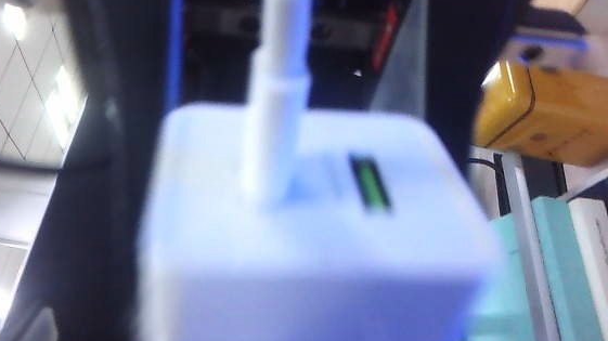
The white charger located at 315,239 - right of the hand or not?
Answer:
yes
